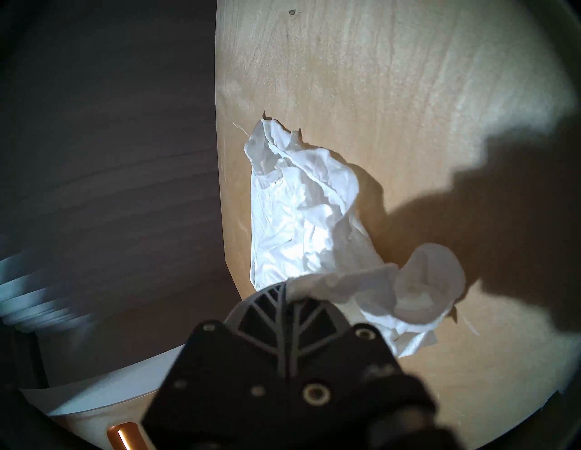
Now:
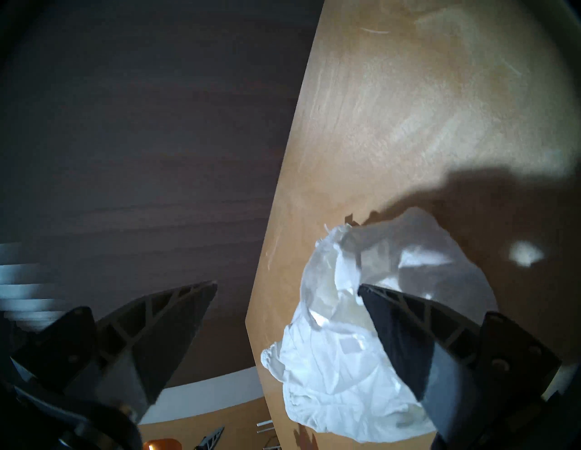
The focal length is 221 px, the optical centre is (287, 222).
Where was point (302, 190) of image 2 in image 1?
[229, 75]
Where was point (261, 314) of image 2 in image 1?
[231, 235]
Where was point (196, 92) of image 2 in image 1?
[143, 43]
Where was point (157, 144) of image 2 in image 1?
[112, 101]
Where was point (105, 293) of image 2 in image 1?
[91, 269]
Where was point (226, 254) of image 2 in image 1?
[201, 210]
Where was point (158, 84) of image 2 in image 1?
[107, 43]
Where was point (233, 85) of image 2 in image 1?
[178, 30]
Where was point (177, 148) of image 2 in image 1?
[132, 102]
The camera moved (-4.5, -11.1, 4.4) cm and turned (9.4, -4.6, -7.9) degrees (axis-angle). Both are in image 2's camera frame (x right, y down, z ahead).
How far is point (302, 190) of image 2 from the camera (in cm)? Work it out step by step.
Match in image 1: (229, 75)
Lens distortion: too large to triangulate
Depth by eye ≈ 24.7 cm
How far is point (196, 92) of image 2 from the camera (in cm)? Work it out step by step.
Match in image 1: (143, 43)
Lens distortion: too large to triangulate
Depth by eye ≈ 62.8 cm
